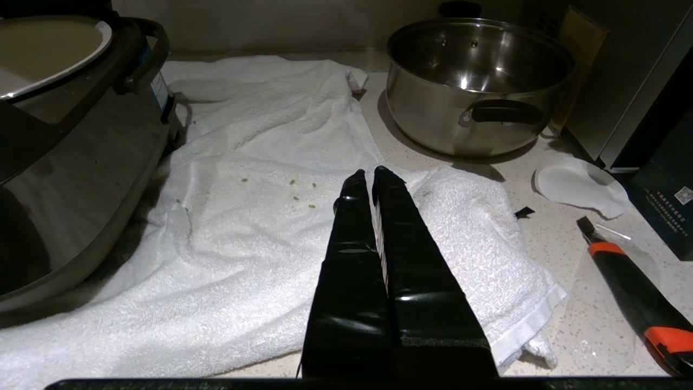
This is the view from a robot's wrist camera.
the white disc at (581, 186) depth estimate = 44.9 cm
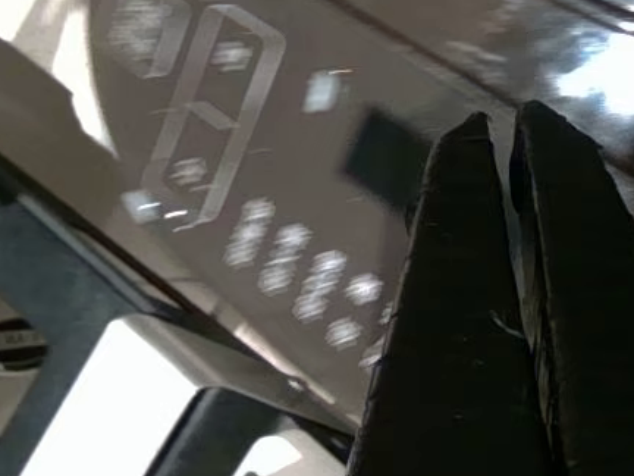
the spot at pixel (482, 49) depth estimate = 17.7 cm
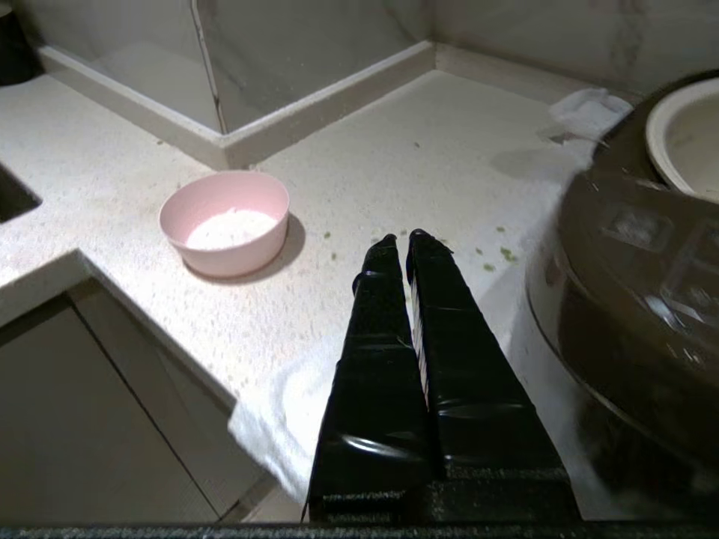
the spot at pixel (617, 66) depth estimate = 61.5 cm
